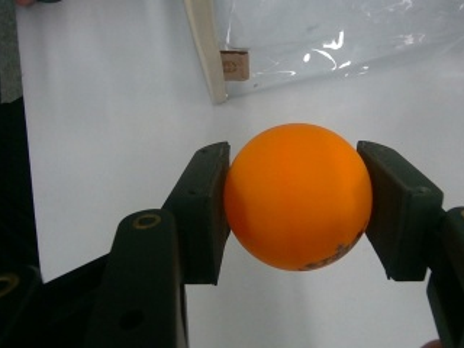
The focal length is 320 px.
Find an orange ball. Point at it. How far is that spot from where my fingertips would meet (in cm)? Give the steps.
Where the fingertips would meet: at (295, 198), depth ≈ 11.2 cm
Orange ball: at (297, 186), depth ≈ 8.1 cm
Ahead = object depth − fingertip depth = 8.1 − 11.2 = -3.1 cm
Right of the fingertips ≈ -0.2 cm
Down from the fingertips ≈ -0.5 cm
Total distance = √(ahead² + right² + down²) = √((-3.1)² + (-0.2)² + (-0.5)²) = 3.1 cm
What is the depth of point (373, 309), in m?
0.219
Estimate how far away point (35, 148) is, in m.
0.258
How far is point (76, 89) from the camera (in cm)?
26.3
